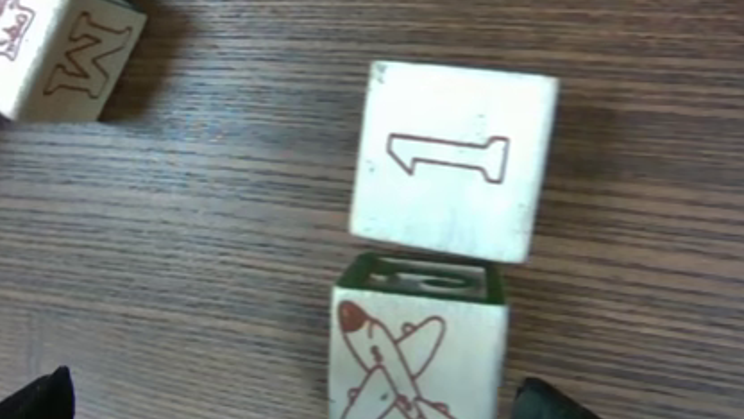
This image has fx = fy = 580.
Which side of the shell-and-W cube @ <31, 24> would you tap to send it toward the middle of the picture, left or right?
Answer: left
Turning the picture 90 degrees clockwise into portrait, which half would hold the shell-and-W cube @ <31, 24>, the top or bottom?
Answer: top
